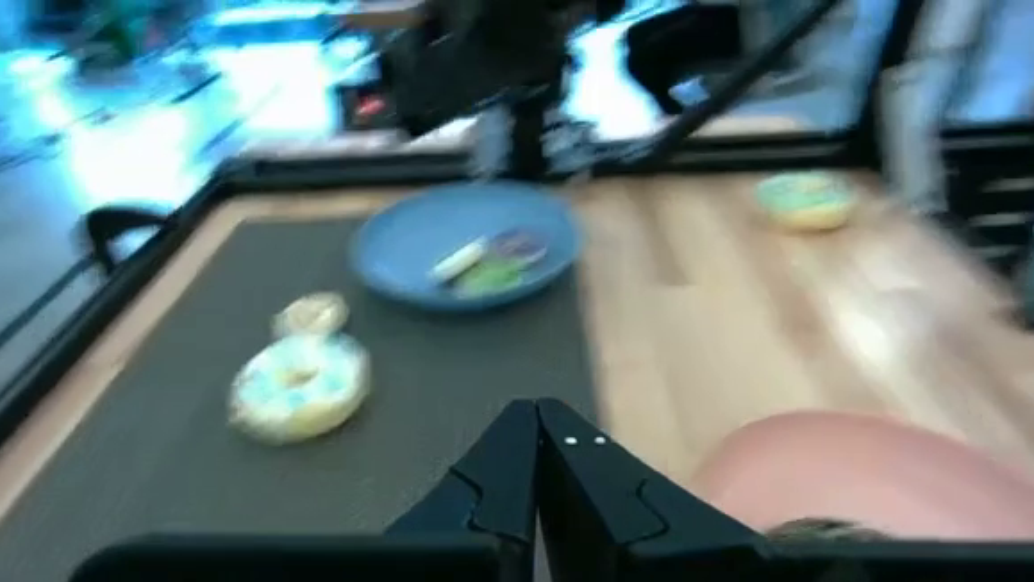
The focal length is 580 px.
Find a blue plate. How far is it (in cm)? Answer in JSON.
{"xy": [452, 215], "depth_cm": 58.9}
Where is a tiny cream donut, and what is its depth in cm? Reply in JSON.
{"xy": [300, 384], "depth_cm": 37.3}
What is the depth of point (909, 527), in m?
0.288
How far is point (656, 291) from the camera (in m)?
0.484
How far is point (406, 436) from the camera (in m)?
0.368
